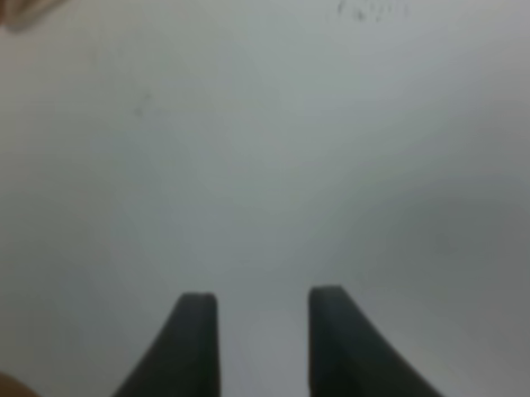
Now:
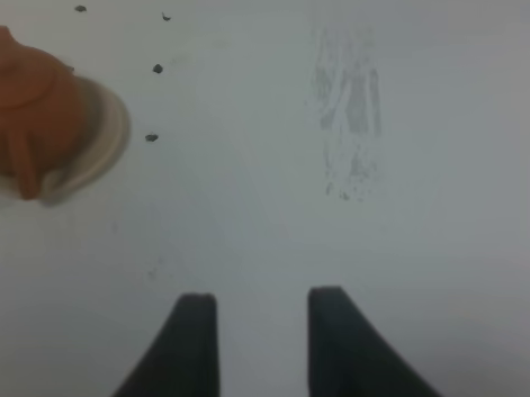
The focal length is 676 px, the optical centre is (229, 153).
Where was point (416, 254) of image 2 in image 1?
[439, 85]
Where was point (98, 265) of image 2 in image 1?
[77, 104]
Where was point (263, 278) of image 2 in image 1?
[263, 116]
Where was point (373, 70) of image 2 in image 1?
out of view
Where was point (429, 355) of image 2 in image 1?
[445, 200]
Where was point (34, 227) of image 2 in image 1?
[0, 59]
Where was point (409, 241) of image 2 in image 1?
[431, 68]
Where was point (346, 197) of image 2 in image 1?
[360, 16]
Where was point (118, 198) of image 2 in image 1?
[94, 23]
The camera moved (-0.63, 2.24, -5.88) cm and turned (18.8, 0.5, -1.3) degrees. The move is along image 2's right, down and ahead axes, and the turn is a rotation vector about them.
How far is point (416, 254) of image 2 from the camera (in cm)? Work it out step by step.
Same point in image 1: (439, 85)
Lens distortion: small
With the camera's turn undone = (439, 85) rotated by (-18.8, -0.5, 1.3) degrees = (436, 315)
Parallax in y = 315 − 254 = 61 px
Pixels from centre = 315 − 153 = 162 px
Depth = (focal length × move down − pixels from centre × move ahead) ÷ parallax = (676 × 2.24 − 162 × (-5.88)) ÷ 61 = (1514.24 − (-952.56)) ÷ 61 = 2466.8 ÷ 61 = 40.4 cm
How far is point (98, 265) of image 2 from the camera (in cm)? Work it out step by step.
Same point in image 1: (77, 104)
Lens distortion: small
With the camera's turn undone = (77, 104) rotated by (-18.8, -0.5, 1.3) degrees = (65, 326)
Parallax in y = 326 − 265 = 61 px
Pixels from centre = 326 − 153 = 173 px
Depth = (focal length × move down − pixels from centre × move ahead) ÷ parallax = (676 × 2.24 − 173 × (-5.88)) ÷ 61 = (1514.24 − (-1017.24)) ÷ 61 = 2531.48 ÷ 61 = 41.5 cm
